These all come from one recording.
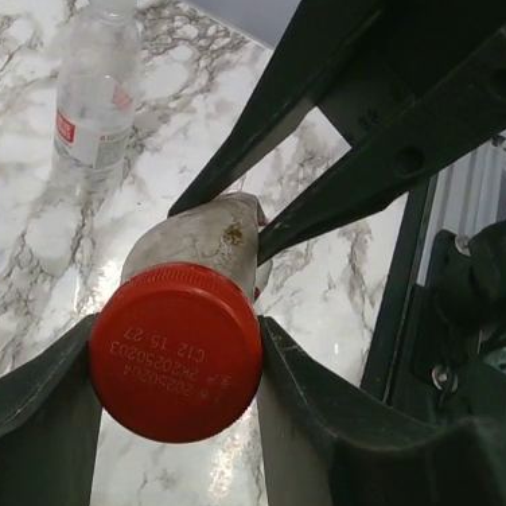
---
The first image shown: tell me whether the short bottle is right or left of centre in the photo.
Left

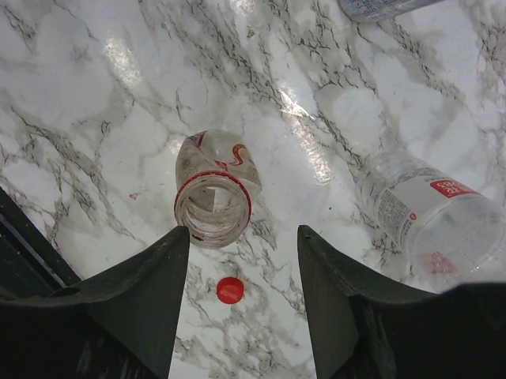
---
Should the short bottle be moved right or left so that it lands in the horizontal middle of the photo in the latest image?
Left

